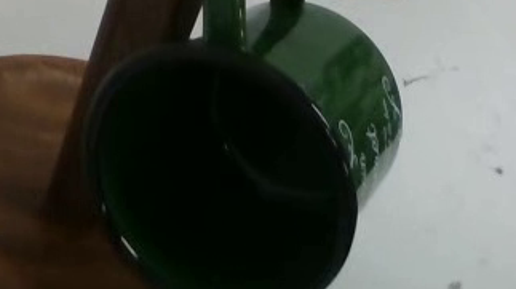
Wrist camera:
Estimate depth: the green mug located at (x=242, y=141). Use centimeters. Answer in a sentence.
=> The green mug located at (x=242, y=141) is at a depth of 36.3 centimeters.
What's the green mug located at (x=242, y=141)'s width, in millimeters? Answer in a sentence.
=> The green mug located at (x=242, y=141) has a width of 107 millimeters.
